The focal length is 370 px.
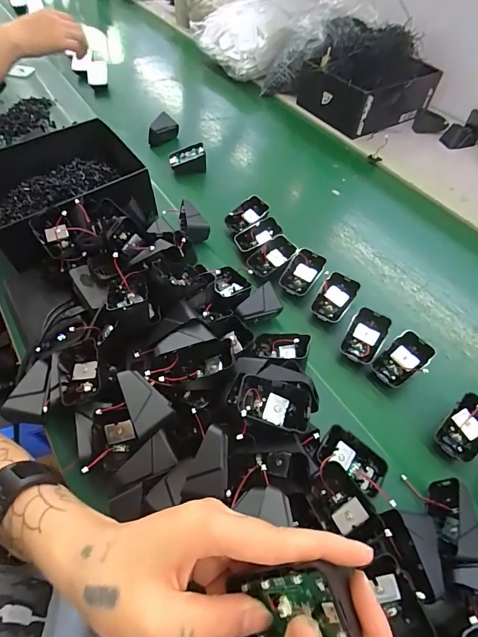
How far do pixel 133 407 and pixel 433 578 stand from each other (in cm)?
29.3

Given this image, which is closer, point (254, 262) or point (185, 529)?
point (185, 529)

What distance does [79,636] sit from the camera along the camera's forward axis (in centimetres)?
28.4

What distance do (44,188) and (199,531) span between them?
569mm

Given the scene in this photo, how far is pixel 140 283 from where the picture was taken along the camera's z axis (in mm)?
433

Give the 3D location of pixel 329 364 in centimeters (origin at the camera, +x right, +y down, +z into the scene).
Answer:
(11.6, 5.9, 47.0)

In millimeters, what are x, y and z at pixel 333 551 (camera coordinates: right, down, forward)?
(45, 112, 174)

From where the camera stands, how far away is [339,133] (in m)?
0.780

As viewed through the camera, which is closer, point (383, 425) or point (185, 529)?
point (185, 529)

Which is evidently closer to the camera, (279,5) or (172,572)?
(172,572)

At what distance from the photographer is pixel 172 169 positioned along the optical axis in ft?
2.290

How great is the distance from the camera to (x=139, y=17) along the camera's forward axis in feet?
4.271

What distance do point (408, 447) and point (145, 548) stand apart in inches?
13.06

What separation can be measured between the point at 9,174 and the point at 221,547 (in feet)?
2.090

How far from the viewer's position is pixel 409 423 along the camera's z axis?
0.431 m

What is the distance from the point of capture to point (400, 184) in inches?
27.39

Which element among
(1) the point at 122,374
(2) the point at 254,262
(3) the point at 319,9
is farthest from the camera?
(3) the point at 319,9

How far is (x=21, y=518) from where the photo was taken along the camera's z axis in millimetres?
234

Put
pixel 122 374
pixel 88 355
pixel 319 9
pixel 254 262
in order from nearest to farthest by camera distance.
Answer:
pixel 122 374
pixel 88 355
pixel 254 262
pixel 319 9

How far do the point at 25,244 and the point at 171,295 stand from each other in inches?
9.10

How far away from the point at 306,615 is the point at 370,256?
49.8cm

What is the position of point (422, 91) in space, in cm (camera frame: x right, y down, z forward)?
(39.9, -49.2, 80.8)

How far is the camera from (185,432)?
36.6 cm
